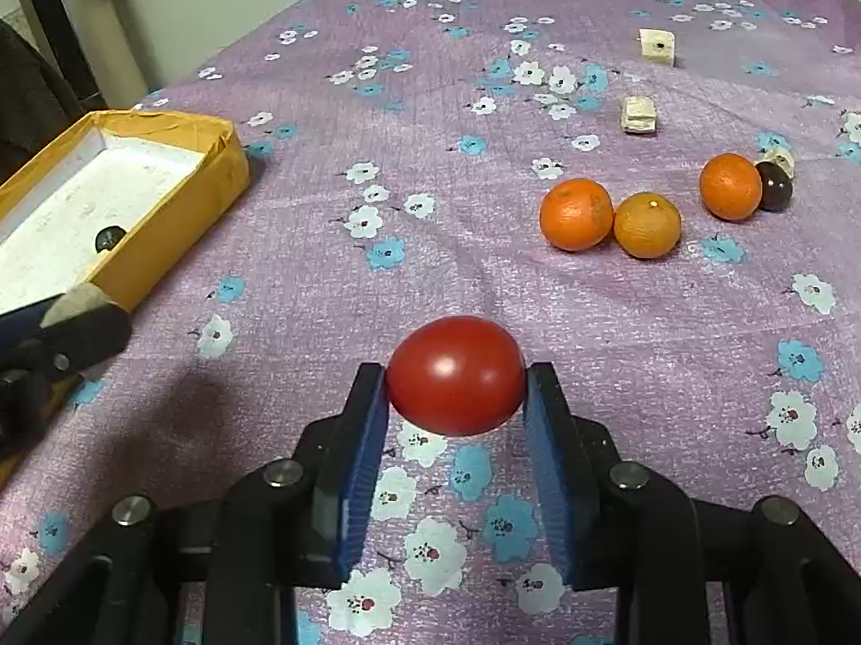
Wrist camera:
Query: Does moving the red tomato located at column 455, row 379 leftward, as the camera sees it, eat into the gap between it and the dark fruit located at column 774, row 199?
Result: no
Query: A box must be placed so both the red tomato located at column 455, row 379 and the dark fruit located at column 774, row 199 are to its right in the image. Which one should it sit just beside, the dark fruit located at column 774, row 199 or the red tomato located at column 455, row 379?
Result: the red tomato
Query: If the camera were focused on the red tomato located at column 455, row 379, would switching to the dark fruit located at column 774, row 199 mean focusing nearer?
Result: no
